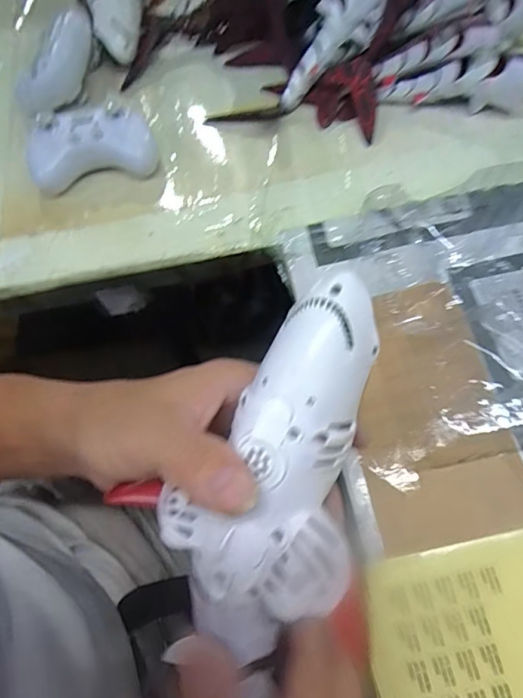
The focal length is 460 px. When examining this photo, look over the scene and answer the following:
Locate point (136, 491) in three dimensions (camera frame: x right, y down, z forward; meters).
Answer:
(-0.062, 0.070, 0.237)

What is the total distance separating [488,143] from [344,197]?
157 mm

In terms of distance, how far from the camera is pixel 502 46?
44.5 centimetres

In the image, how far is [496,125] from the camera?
0.432 metres

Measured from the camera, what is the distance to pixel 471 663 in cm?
27.5

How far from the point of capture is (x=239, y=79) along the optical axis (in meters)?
0.499

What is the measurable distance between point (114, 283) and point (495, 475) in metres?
0.351

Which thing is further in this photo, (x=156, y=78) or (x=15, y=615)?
(x=156, y=78)

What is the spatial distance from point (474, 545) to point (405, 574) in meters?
0.050

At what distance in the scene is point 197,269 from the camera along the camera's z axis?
43.9 centimetres

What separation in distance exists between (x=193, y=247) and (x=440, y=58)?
0.973 ft

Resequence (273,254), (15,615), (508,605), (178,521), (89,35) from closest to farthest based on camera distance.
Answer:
(178,521) < (15,615) < (508,605) < (273,254) < (89,35)

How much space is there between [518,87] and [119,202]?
382 millimetres

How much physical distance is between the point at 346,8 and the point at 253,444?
43.8cm

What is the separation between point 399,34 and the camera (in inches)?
17.24

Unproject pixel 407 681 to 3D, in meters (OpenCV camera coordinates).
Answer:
(0.087, 0.196, 0.275)

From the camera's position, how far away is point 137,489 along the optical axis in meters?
0.237

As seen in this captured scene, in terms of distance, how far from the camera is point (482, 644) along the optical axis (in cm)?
27.8

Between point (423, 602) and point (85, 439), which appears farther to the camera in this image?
point (423, 602)

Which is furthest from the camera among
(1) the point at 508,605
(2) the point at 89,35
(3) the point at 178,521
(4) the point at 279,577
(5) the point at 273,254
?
(2) the point at 89,35

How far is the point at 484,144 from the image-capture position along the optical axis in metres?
0.426

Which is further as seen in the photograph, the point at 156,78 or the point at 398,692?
the point at 156,78

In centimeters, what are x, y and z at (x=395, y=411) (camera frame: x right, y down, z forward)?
(10.1, 4.6, 34.2)
